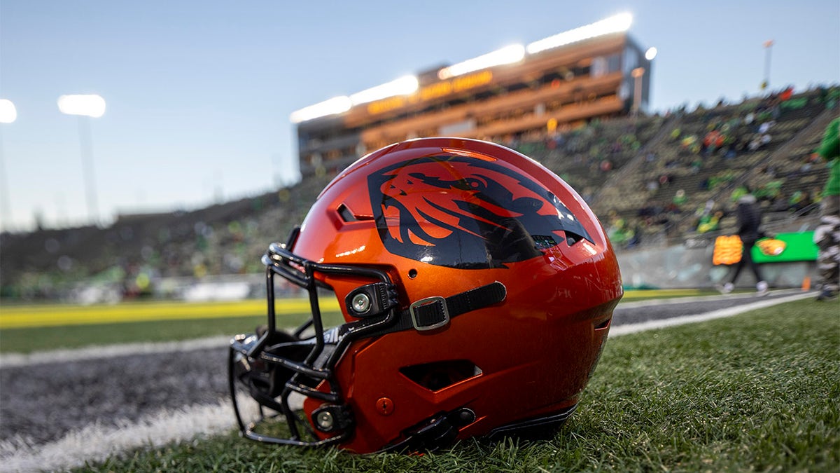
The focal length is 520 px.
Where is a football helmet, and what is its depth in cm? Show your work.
Pixel: (433, 303)
Edge pixels: (235, 397), (598, 225)
Apparent size = √((598 - 235)² + (397 - 225)²) = 402 px
Real size ≈ 34.0 cm
Depth = focal length · real size / apparent size = 520 · 34.0 / 402 = 44.0 cm
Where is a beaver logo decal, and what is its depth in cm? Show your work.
Pixel: (467, 213)
Edge pixels: (371, 201), (584, 230)
Apparent size = √((584 - 371)² + (230 - 201)²) = 215 px
Real size ≈ 17.9 cm
Depth = focal length · real size / apparent size = 520 · 17.9 / 215 = 43.3 cm
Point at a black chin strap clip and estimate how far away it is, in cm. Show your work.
Pixel: (453, 305)
Edge pixels: (411, 319), (507, 289)
Apparent size = √((507 - 411)² + (319 - 289)²) = 101 px
Real size ≈ 8.1 cm
Depth = focal length · real size / apparent size = 520 · 8.1 / 101 = 41.7 cm
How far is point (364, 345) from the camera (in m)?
0.442
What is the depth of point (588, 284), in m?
0.424
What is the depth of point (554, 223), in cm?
42.9
